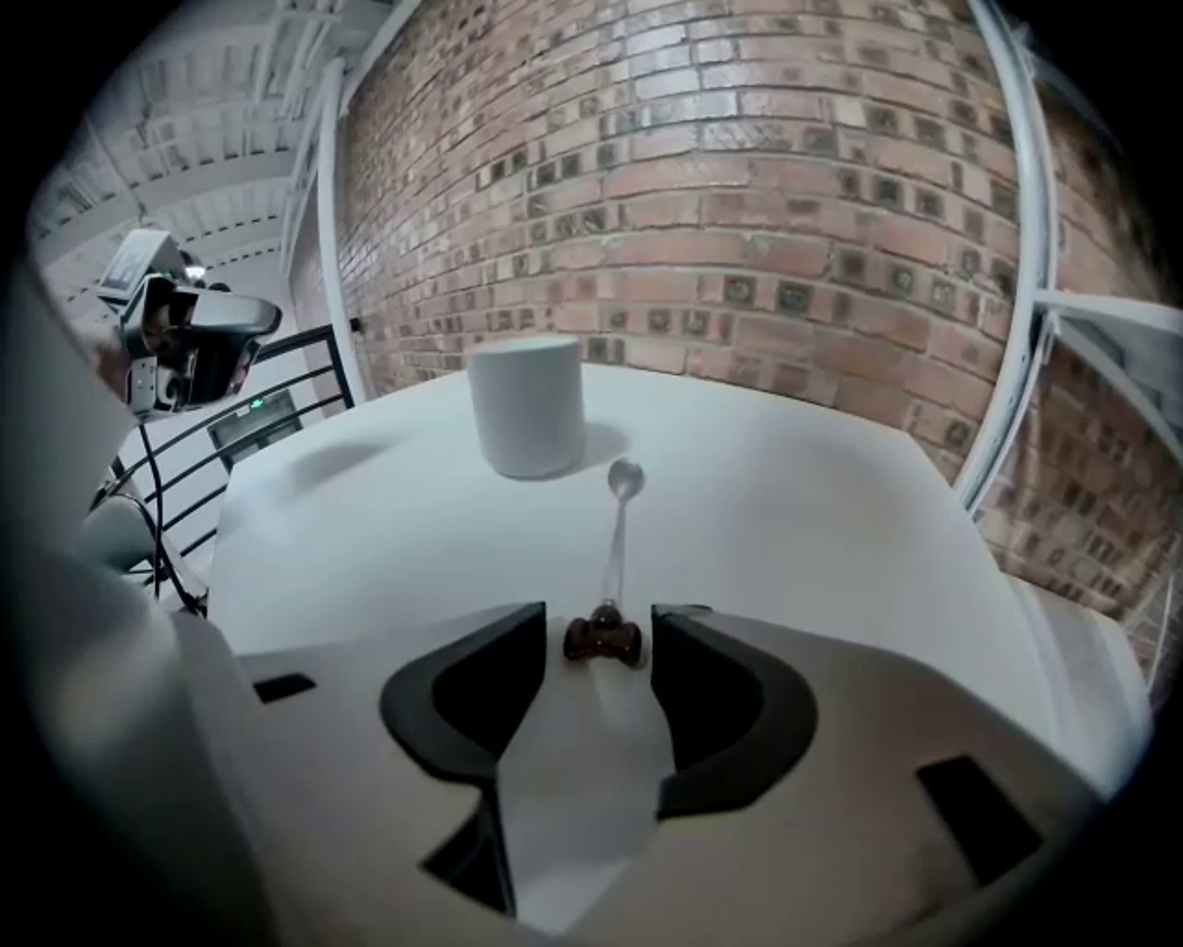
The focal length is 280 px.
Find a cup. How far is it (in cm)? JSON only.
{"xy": [527, 383], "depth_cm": 16.1}
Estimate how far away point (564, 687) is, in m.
0.086
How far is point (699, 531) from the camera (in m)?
0.153
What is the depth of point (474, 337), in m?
0.720
